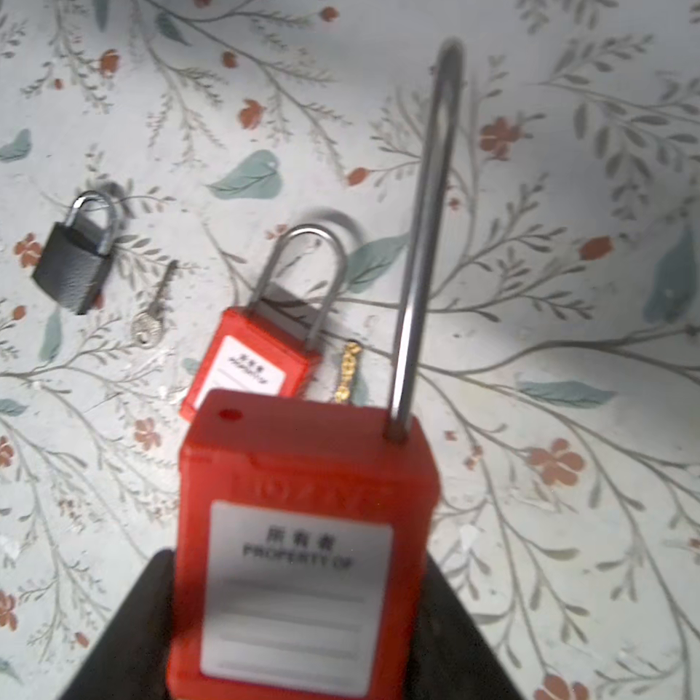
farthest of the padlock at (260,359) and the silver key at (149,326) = the silver key
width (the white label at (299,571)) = 2.7 cm
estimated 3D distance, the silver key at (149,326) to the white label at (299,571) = 16.2 cm
